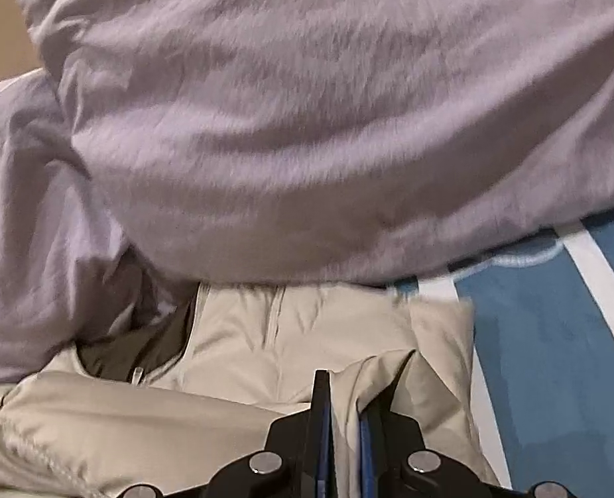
What's the range from the camera to pixel (90, 217)?
36.2 cm
If I'm looking through this camera, how far away is pixel (159, 177)?
28.5 cm
Who is nearer to the camera, pixel (484, 112) or pixel (437, 486)?
Pixel (437, 486)
Need depth of pixel (268, 253) from the camera.
32.0 cm
Is the camera more than 10 cm away from pixel (368, 132)? (Y/N)
Y
Pixel (72, 12) — depth?
24.8 cm
